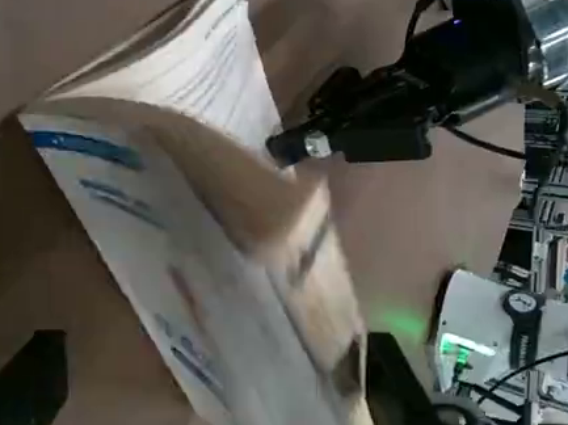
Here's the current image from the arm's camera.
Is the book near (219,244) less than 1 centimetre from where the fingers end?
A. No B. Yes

A.

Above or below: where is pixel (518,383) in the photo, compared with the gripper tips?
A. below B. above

A.

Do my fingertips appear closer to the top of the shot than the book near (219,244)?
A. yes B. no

B.

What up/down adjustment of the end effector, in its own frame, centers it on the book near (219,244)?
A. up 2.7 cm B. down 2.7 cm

A.

